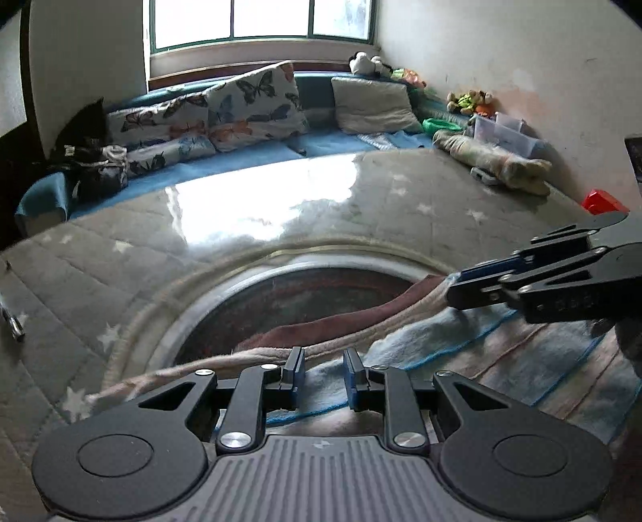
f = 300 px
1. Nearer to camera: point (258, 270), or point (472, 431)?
point (472, 431)
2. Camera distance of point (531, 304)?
~0.126 m
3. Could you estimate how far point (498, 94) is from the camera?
~1.468 m
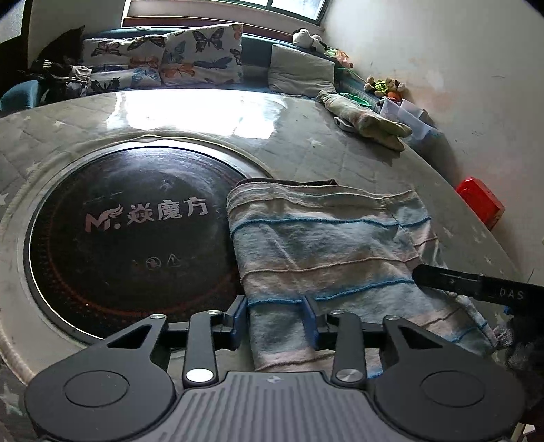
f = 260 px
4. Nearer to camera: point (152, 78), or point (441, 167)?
point (152, 78)
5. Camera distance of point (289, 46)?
~1.771 m
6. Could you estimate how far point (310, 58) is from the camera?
~1.796 m
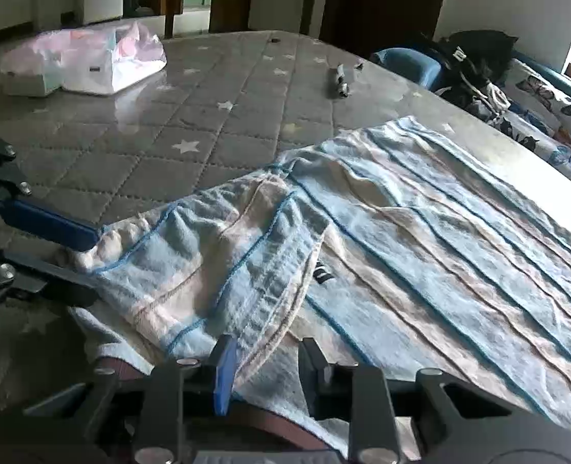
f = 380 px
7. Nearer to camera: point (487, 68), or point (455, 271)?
point (455, 271)
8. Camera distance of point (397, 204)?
~0.300 m
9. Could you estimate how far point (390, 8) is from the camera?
~2.191 m
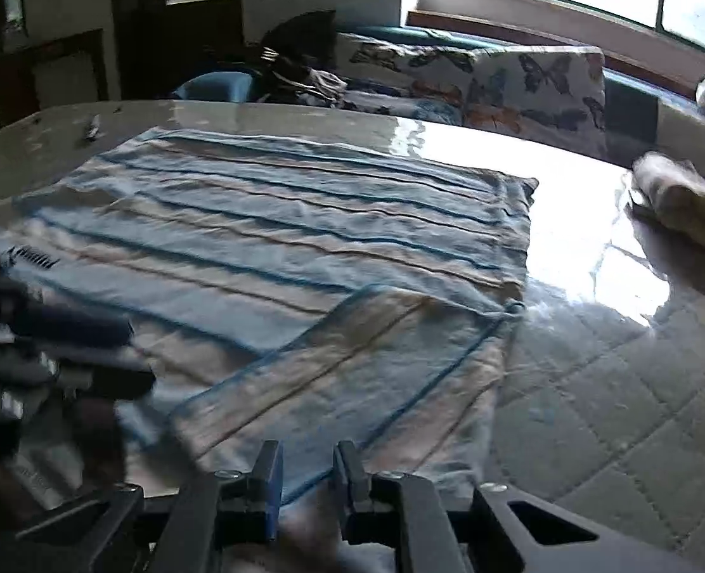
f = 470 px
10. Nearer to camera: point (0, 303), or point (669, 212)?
point (0, 303)
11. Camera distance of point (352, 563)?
~0.134 m
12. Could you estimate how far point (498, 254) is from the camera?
~0.302 m
